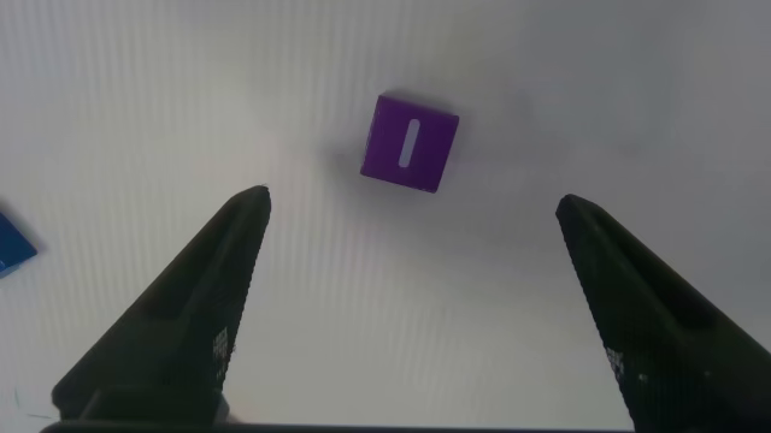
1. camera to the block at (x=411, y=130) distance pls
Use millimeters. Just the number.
136
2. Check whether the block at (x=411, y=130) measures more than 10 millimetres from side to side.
yes
